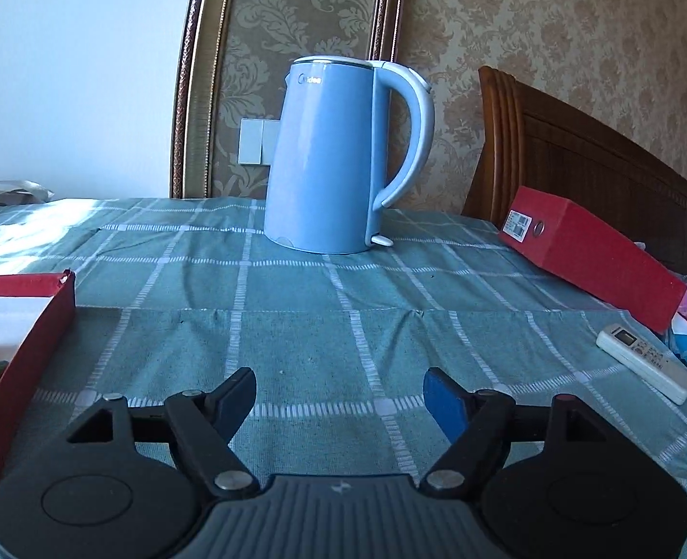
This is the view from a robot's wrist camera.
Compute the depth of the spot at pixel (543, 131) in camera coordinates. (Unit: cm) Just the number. 73.0
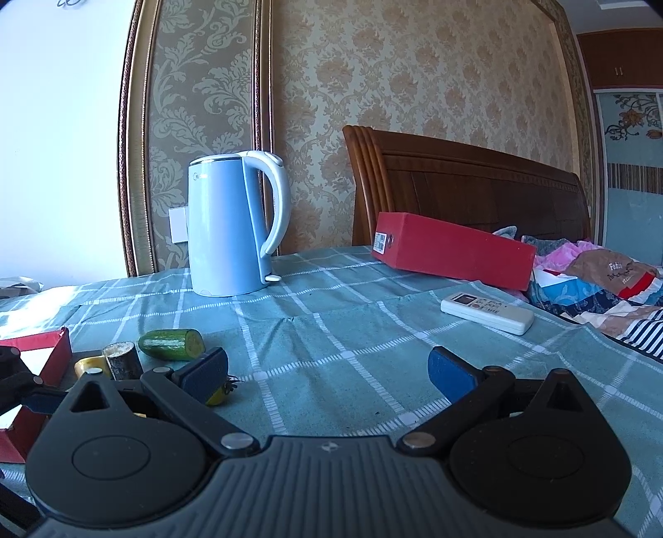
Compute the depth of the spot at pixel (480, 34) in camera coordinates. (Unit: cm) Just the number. 103.4
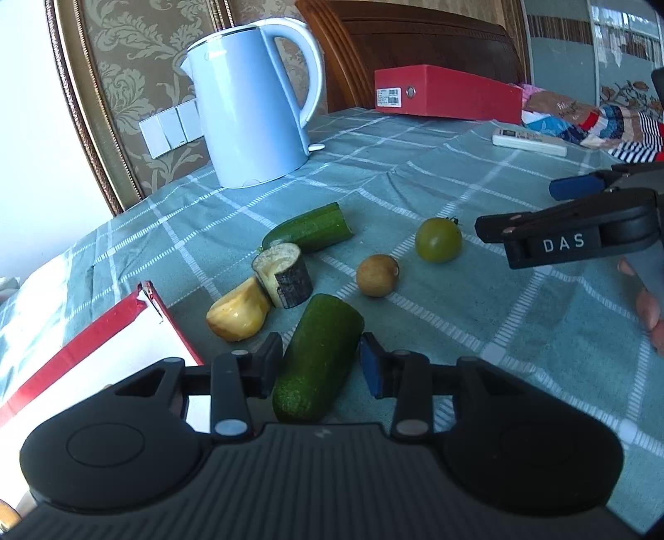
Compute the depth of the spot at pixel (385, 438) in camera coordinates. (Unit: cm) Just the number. 5.7
